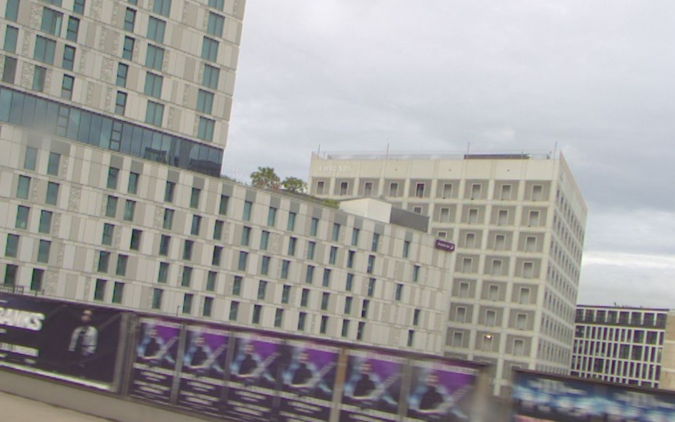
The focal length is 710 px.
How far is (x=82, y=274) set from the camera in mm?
70996

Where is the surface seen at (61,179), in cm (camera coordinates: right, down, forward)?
(-2827, -322, 7049)

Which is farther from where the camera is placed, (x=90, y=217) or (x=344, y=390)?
(x=90, y=217)

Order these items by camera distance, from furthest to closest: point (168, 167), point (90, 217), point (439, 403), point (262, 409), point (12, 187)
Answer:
1. point (168, 167)
2. point (90, 217)
3. point (12, 187)
4. point (262, 409)
5. point (439, 403)

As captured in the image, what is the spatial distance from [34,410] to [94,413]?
0.74 meters

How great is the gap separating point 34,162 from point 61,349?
221 feet

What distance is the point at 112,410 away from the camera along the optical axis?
291 inches

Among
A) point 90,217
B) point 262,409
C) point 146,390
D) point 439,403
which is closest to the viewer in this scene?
point 439,403

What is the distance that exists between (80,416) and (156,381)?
1217 mm

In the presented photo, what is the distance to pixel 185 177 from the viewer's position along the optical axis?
79062 mm

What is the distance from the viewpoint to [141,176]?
7579 cm

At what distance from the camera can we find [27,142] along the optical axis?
6874 centimetres

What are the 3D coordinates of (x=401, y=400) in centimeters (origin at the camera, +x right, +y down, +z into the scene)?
(54, 156, 603)

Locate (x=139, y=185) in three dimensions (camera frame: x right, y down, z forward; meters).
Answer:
(-21.54, -2.69, 75.63)

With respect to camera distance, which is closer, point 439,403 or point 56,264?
point 439,403

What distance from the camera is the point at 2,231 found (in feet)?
218

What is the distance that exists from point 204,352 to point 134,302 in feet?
232

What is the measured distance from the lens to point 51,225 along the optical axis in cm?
6964

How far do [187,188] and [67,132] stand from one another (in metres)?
14.4

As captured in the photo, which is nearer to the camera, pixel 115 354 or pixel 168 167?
pixel 115 354

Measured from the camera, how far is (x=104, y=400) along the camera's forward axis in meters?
7.50

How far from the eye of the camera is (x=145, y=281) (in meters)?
75.2

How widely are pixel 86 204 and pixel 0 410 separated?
68.4 metres
